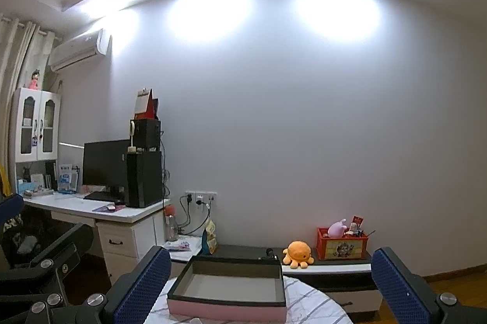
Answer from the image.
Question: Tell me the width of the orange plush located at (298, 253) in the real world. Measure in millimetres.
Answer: roughly 167 millimetres

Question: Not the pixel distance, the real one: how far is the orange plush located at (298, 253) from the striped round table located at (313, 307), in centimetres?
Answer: Best guess: 87.3 centimetres.

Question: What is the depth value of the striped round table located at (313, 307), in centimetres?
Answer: Looks like 53.0 centimetres.

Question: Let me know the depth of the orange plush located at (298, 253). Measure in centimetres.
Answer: 139.2 centimetres.

